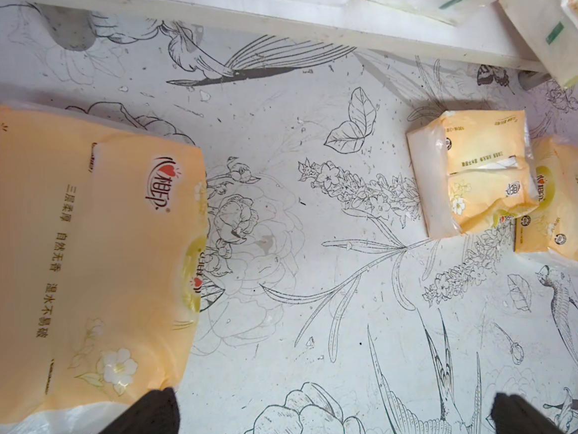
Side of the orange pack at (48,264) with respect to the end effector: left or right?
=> left
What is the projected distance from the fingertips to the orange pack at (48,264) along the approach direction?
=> about 0.062 m
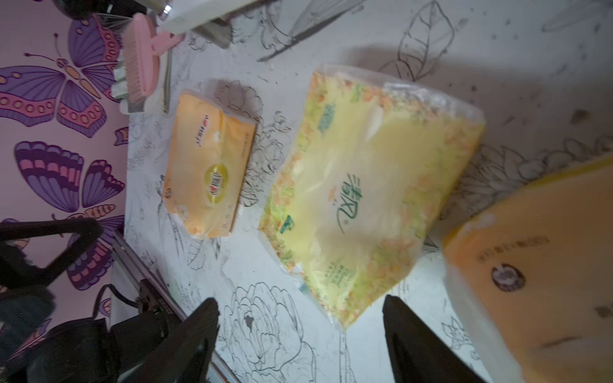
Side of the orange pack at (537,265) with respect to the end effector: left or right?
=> right
